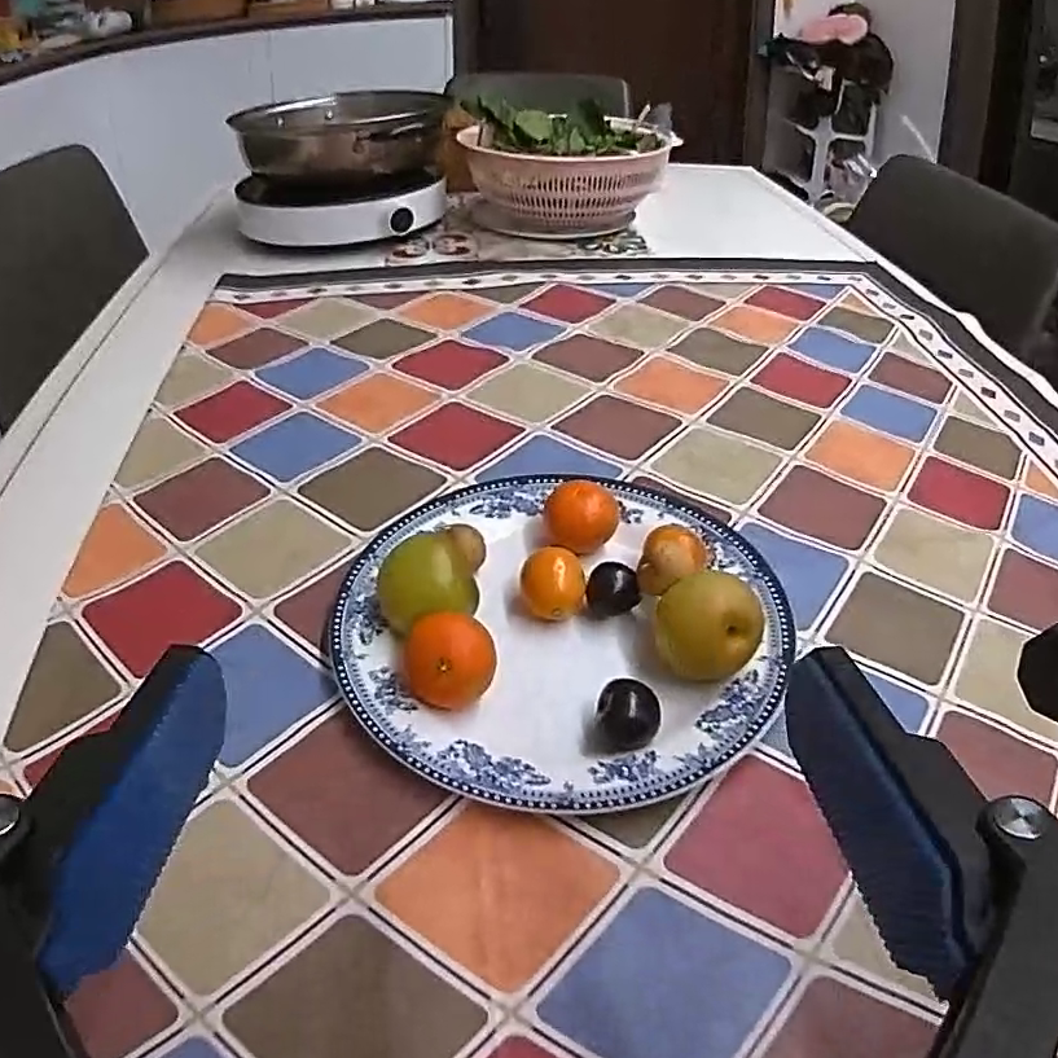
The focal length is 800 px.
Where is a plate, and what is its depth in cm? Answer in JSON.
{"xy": [517, 750], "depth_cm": 30.8}
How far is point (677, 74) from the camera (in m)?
2.298
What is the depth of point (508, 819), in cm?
28.7
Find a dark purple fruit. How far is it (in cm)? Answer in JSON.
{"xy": [626, 715], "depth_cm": 30.4}
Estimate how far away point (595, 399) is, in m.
0.565
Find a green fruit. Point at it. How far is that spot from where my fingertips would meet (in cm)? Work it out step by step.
Where the fingertips would meet: pixel (503, 649), depth ≈ 13.1 cm
Green fruit: pixel (424, 575), depth ≈ 34.9 cm
Ahead = object depth - fingertip depth = 34.9 - 13.1 = 21.8 cm
Right of the fingertips ≈ -3.6 cm
Down from the fingertips ≈ 2.4 cm
Total distance = √(ahead² + right² + down²) = √(21.8² + (-3.6)² + 2.4²) = 22.2 cm
